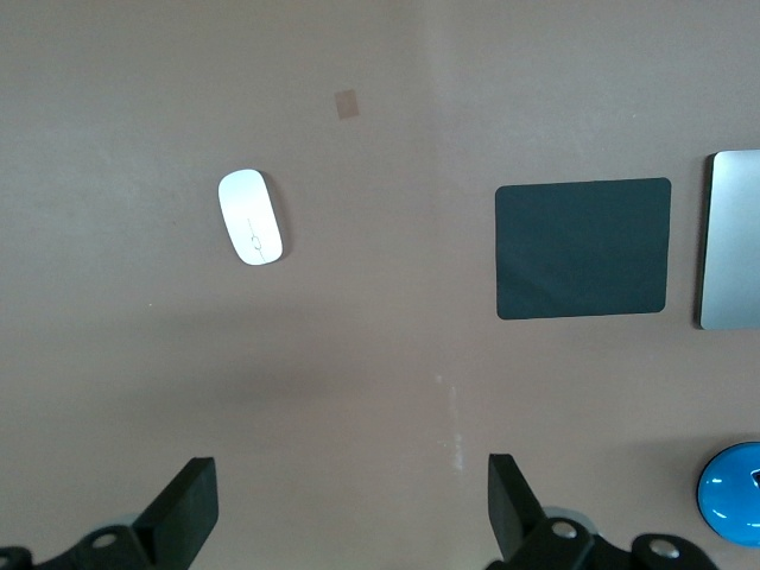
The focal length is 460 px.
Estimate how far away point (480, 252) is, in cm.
55.3
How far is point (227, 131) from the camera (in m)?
0.532
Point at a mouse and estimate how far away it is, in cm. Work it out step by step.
Location: (251, 216)
Edge pixels: (235, 171), (263, 263)
Span in pixels = sqrt((263 - 235)^2 + (263 - 171)^2) = 96 px
Actual span: about 11.2 cm
Depth = focal length * actual span / span in pixels = 460 * 11.2 / 96 = 53.7 cm
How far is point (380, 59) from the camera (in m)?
0.512
